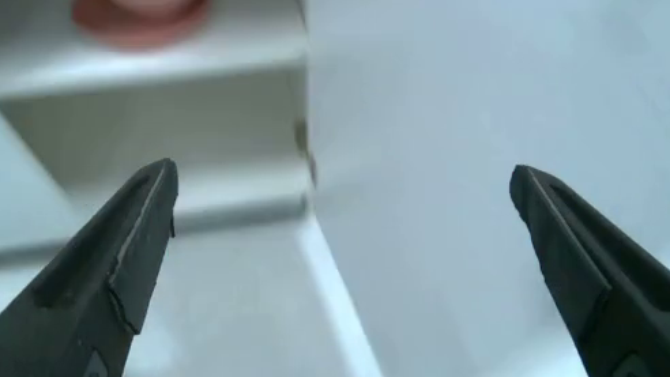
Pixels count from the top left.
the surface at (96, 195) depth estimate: 0.717 m
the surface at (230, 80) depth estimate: 0.892 m
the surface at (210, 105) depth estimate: 0.851 m
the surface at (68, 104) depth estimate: 0.834 m
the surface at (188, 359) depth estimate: 0.699 m
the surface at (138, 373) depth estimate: 0.682 m
